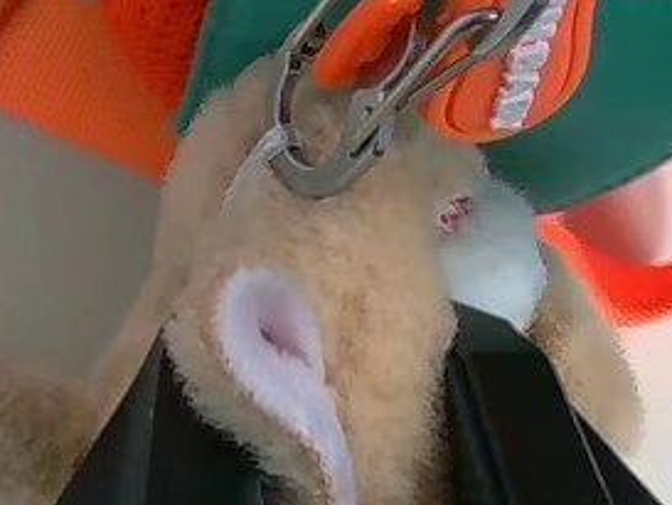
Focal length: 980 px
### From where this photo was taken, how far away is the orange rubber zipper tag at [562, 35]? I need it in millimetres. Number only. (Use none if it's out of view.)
75

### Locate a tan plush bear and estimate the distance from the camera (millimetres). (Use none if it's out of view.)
[370, 407], 73 mm

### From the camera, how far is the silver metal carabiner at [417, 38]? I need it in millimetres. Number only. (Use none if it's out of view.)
78

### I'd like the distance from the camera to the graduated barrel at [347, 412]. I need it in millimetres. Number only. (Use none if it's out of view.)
none

